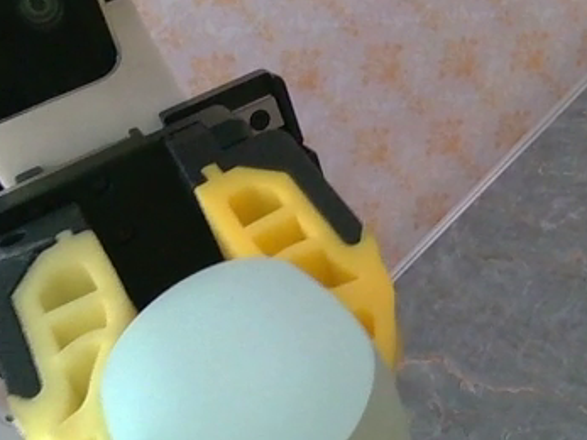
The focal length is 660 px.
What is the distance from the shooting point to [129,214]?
6.60 inches

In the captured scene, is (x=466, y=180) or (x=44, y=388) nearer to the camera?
(x=44, y=388)

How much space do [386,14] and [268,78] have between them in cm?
57.5

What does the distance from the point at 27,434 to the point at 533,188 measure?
631 mm

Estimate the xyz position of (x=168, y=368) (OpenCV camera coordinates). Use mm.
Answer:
(-19, 23, 103)

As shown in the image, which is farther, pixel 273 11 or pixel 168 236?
pixel 273 11

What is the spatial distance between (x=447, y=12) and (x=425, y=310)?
1.093ft

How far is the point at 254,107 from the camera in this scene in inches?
7.26

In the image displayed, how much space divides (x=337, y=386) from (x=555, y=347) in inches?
19.45

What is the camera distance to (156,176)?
0.166m

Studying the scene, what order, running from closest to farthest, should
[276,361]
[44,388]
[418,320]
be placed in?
[276,361] → [44,388] → [418,320]

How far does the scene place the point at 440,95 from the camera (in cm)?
77.1

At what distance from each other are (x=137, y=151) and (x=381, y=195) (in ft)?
2.143

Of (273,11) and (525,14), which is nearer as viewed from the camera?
(273,11)

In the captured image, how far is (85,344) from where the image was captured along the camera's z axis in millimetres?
127

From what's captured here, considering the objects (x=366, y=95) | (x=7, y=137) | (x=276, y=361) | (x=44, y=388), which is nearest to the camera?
(x=276, y=361)

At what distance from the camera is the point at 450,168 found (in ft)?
2.654

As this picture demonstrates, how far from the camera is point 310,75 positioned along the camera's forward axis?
72.3 cm

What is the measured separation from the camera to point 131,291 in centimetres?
17.7

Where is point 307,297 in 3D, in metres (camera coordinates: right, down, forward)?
(0.002, 0.012, 0.107)

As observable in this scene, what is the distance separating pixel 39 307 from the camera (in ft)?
0.438

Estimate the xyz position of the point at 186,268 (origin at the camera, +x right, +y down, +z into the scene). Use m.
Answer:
(-0.028, 0.013, 0.181)

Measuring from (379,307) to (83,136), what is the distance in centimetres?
9.3
